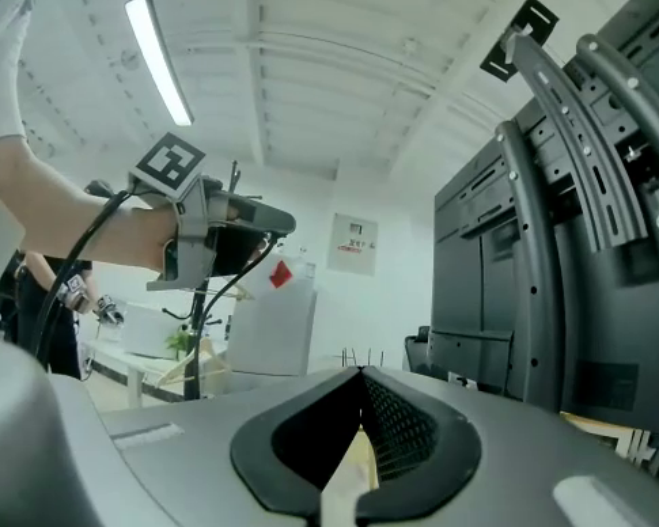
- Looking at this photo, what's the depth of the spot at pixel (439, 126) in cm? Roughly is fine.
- 156 cm
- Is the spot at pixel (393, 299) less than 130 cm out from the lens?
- nope
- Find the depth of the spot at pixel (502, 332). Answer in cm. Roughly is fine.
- 33 cm
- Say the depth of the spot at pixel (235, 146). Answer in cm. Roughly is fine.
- 225 cm
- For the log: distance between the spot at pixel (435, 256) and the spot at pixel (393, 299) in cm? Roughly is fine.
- 132 cm
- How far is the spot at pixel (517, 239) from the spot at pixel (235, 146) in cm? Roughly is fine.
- 283 cm
